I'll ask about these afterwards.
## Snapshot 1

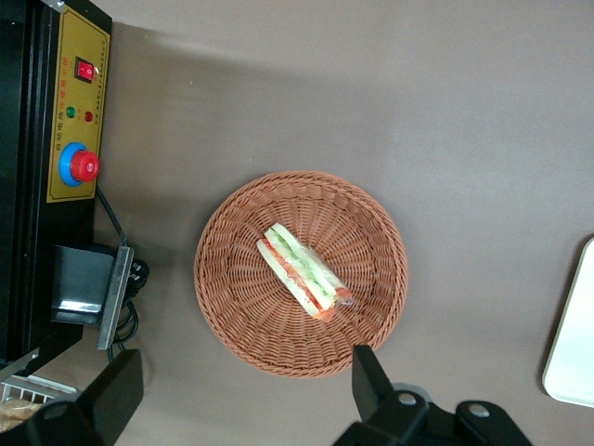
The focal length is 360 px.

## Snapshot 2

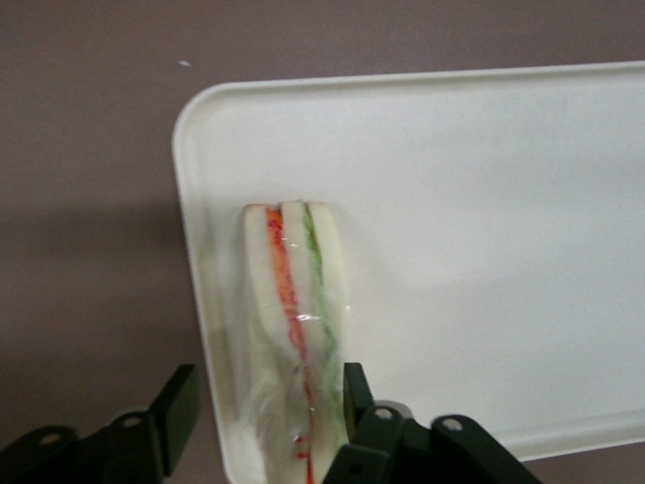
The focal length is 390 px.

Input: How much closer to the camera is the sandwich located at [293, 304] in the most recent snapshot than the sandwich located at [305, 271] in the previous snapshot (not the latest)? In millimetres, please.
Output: 258mm
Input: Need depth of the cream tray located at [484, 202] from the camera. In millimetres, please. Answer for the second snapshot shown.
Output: approximately 249mm
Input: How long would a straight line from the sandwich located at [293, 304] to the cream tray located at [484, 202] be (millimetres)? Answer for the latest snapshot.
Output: approximately 144mm
